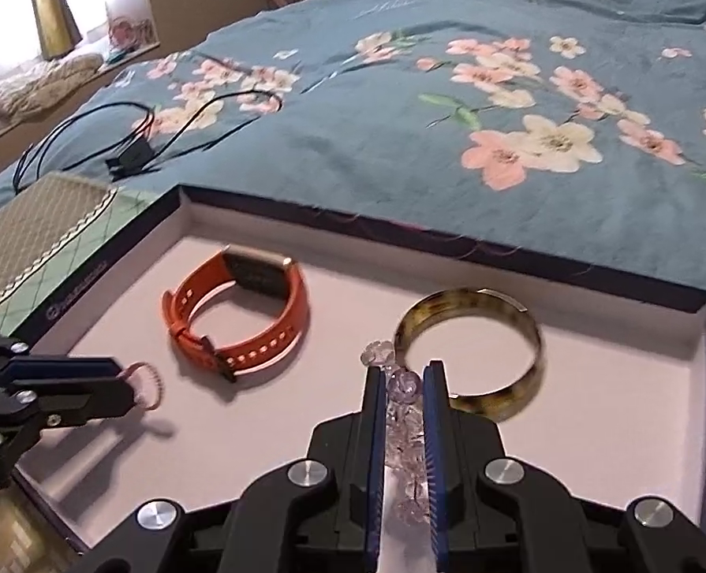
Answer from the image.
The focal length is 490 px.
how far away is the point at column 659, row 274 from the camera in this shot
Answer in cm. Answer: Around 30.7 cm.
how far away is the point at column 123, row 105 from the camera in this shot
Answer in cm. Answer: Around 81.0 cm.
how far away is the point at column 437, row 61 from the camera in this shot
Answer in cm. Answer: Around 57.0 cm.
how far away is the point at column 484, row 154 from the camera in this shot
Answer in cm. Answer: Around 41.7 cm.
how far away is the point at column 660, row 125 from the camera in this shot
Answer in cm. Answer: Around 51.3 cm.
